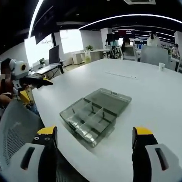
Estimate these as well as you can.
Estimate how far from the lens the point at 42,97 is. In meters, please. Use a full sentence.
The z-distance from the camera to the point at 42,97 is 0.485 m.
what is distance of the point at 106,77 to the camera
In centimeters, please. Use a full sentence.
Measured from the camera, the point at 106,77 is 58.0 cm away.
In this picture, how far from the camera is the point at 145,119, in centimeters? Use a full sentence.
From the lens, the point at 145,119 is about 22.1 cm away.
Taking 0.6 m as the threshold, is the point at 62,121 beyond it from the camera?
No
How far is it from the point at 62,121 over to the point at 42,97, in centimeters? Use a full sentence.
The real-world distance between the point at 62,121 and the point at 42,97 is approximately 31.3 cm.
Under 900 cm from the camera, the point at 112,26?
Yes
